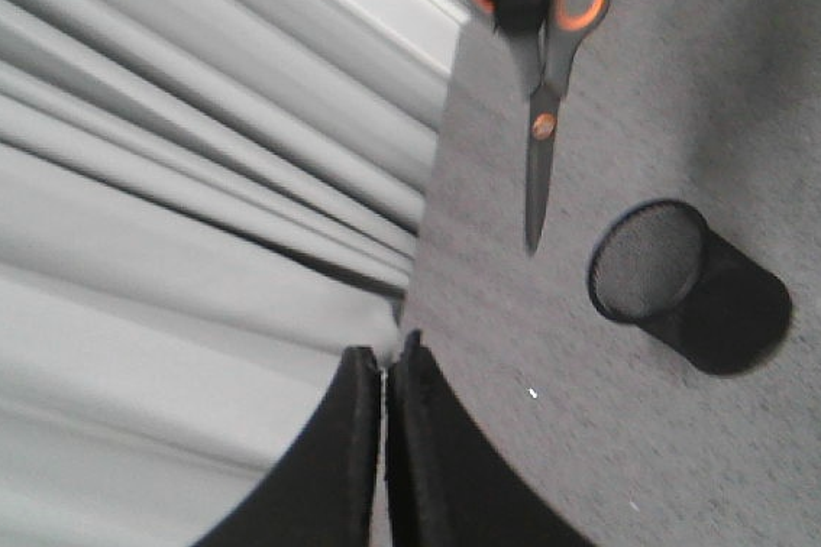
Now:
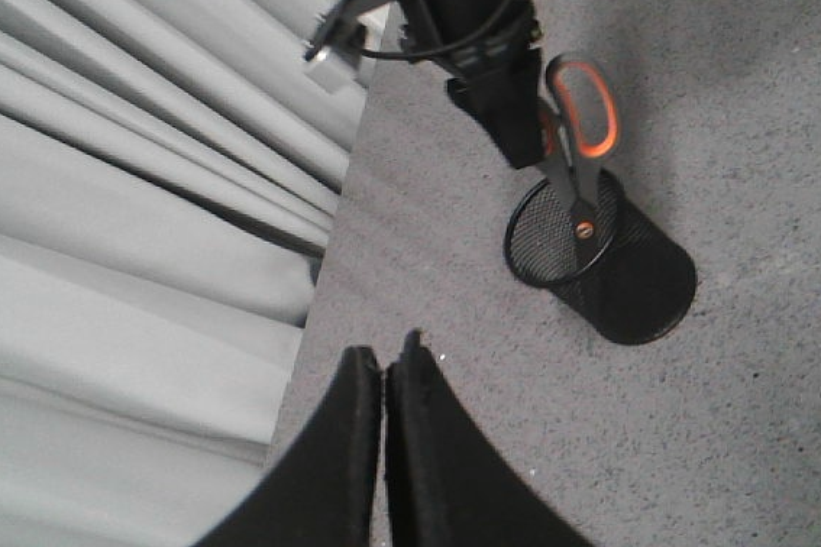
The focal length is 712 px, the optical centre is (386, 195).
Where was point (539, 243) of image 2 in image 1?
[623, 276]
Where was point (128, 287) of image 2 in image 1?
[224, 334]
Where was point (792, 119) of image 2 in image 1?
out of view
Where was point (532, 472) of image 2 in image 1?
[632, 505]
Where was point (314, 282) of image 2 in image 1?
[398, 323]
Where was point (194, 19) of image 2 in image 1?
[273, 77]
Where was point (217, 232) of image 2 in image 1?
[304, 278]
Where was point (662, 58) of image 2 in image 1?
[737, 83]
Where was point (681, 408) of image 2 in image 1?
[786, 437]
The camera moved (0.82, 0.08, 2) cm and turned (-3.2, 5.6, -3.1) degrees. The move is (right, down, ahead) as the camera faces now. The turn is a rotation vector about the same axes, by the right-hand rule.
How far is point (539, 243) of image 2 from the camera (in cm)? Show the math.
Match in image 1: (623, 276)
Lens distortion: small
With the camera's turn undone = (623, 276) rotated by (3.2, -5.6, 3.1) degrees = (543, 245)
Shift in x = 543 - 539 = 4 px, too small to triangulate
Depth ~ 46.5 cm
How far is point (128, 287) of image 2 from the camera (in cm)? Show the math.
Match in image 1: (224, 334)
Lens distortion: small
With the camera's turn undone = (224, 334) rotated by (3.2, -5.6, 3.1) degrees = (144, 285)
Shift in x = 144 - 128 = 16 px
Pixels from centre = 144 - 386 = -242 px
Depth = (focal length * move right - pixels from centre * move ahead) / shift = (712 * 0.82 - (-242) * 2) / 16 = (583.84 - (-484)) / 16 = 1067.84 / 16 = 66.7 cm
